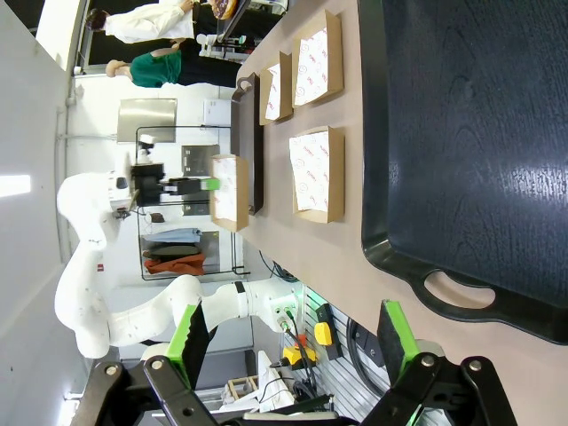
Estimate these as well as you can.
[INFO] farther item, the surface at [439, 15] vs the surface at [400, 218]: the surface at [400, 218]
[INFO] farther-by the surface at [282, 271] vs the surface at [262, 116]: 0.251 meters
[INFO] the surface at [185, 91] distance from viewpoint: 3.722 meters
